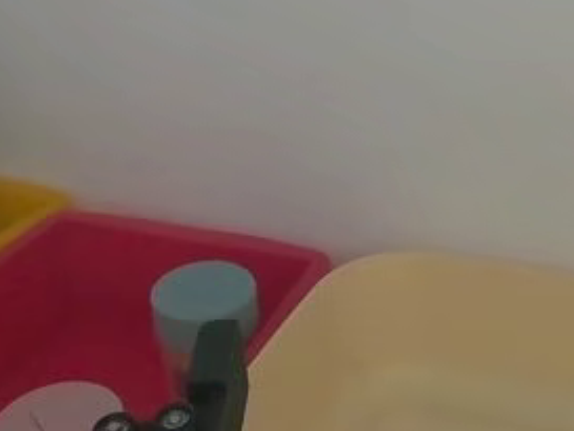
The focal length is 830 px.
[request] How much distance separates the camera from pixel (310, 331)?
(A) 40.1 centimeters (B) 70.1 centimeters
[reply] A
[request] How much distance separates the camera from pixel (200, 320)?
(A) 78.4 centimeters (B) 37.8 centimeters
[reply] B
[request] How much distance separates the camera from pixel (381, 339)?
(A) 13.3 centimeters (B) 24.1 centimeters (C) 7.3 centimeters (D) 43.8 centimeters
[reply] D
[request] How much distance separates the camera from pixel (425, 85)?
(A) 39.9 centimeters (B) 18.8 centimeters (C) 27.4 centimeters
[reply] A
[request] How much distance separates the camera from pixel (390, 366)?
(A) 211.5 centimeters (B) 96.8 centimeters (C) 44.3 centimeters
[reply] C
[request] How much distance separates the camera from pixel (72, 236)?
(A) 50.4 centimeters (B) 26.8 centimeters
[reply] A
